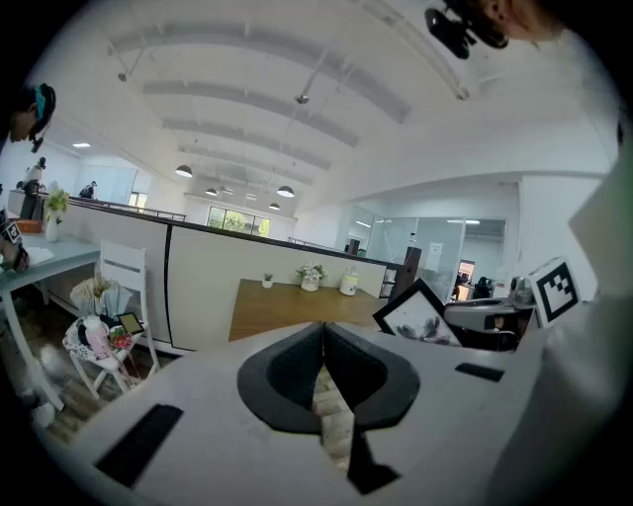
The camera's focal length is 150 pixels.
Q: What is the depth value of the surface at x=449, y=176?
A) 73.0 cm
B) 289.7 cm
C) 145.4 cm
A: C) 145.4 cm
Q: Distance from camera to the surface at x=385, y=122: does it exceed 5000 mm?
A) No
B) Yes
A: A) No
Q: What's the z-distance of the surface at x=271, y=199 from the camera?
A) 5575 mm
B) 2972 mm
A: A) 5575 mm
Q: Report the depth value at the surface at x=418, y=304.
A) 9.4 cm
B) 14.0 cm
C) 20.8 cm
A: C) 20.8 cm
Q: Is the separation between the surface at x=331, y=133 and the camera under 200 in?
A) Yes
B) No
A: A) Yes
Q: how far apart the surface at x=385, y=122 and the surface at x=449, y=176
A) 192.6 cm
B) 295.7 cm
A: A) 192.6 cm
